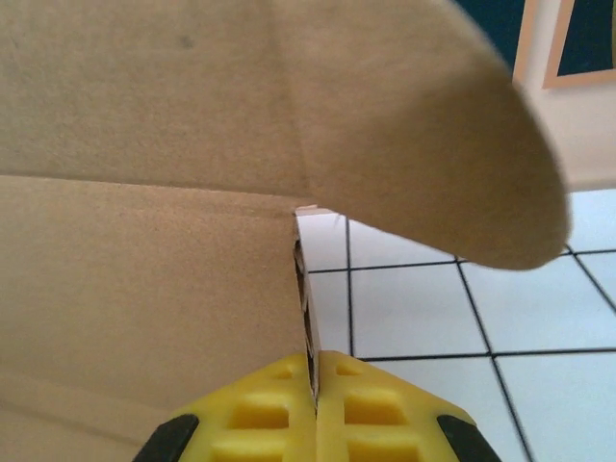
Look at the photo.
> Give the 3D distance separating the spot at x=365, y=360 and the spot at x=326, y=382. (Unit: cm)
22.1 cm
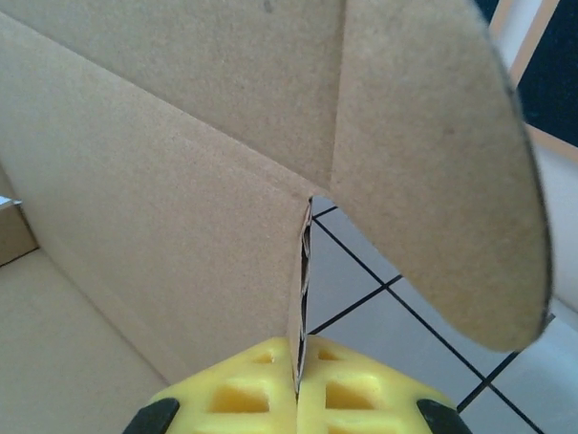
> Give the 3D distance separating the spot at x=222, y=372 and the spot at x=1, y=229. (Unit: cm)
31.3 cm
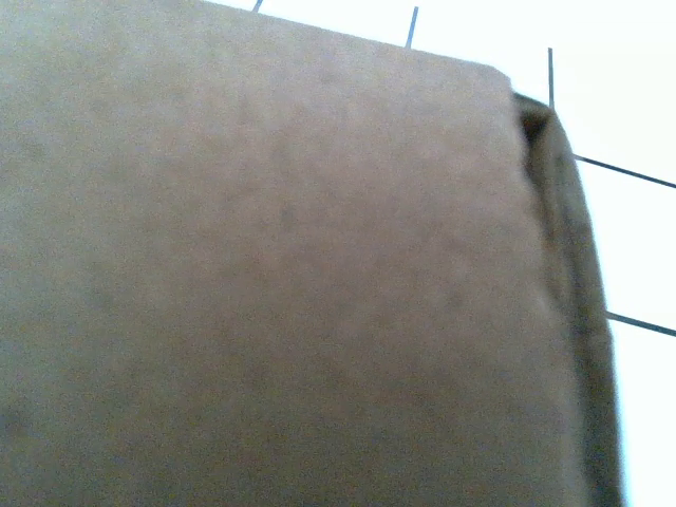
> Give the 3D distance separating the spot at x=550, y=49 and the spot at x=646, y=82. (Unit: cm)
7.3 cm
